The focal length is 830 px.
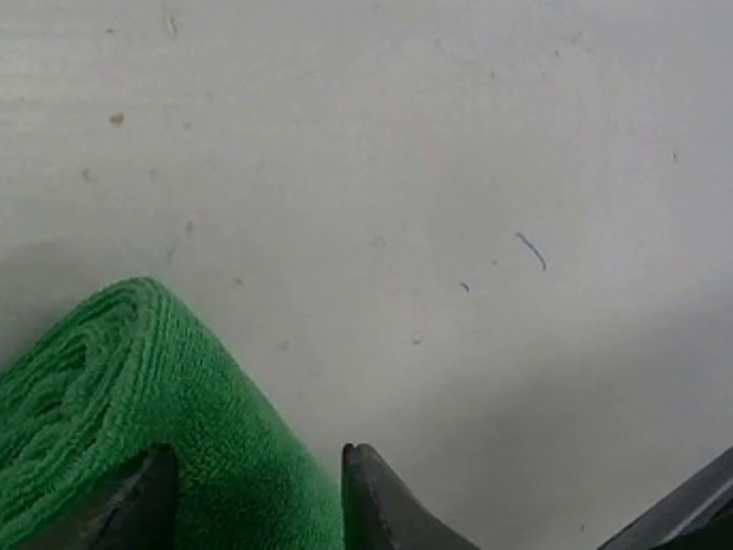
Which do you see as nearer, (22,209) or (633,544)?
(22,209)

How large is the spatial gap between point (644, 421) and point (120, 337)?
30.5 centimetres

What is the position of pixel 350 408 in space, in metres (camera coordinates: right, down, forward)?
(-0.005, 0.040, 0.247)

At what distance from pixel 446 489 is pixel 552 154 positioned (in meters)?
0.137

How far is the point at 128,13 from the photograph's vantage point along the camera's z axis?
193mm

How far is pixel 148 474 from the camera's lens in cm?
12.3

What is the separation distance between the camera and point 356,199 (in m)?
0.250

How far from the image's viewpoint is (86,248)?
0.603ft

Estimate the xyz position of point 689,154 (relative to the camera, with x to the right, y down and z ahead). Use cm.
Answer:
(15.9, -5.9, 42.7)

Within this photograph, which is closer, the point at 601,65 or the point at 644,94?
the point at 601,65

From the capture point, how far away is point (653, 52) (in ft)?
1.302

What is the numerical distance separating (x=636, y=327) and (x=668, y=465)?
0.258 feet

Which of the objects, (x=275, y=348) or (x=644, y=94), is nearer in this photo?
(x=275, y=348)

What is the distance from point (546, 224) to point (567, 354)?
5.4 cm

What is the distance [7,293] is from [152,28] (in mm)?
73

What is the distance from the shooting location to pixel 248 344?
21.8cm

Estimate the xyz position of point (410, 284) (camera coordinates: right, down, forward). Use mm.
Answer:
(14, 3, 268)

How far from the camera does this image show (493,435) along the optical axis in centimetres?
30.2

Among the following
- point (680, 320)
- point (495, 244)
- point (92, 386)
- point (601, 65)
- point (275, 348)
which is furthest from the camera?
point (680, 320)

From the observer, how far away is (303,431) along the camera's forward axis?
0.761 feet

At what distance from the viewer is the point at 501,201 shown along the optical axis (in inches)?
12.01

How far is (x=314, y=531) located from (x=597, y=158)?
246 millimetres

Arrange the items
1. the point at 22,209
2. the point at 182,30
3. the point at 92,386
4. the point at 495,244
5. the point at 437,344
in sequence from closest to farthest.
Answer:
the point at 92,386
the point at 22,209
the point at 182,30
the point at 437,344
the point at 495,244
